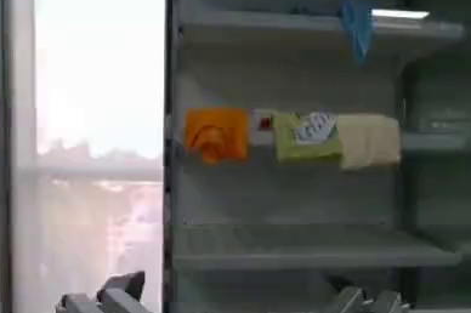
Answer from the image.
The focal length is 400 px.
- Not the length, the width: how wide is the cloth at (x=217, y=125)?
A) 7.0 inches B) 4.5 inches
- A
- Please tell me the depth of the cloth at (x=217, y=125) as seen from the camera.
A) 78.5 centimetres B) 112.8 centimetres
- B
